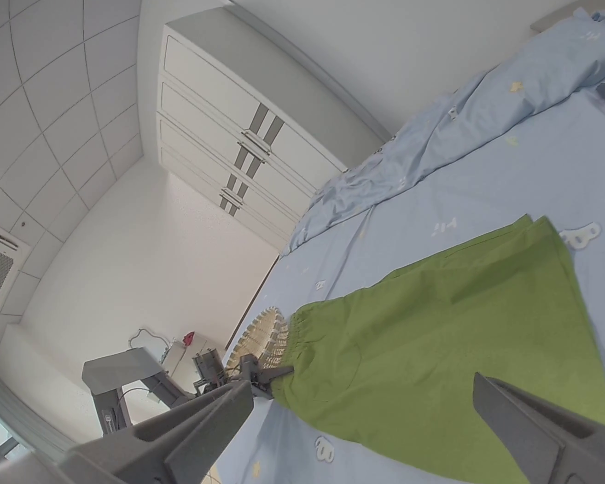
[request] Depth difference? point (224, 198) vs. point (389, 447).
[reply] 87.7 inches
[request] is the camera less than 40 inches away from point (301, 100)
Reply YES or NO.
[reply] NO
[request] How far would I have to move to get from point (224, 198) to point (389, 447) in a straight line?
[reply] 97.4 inches
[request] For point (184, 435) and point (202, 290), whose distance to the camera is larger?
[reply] point (202, 290)
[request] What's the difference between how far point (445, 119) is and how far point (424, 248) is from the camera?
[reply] 5.4 inches
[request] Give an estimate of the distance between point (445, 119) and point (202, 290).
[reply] 140.2 inches
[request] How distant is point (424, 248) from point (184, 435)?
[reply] 16.2 inches
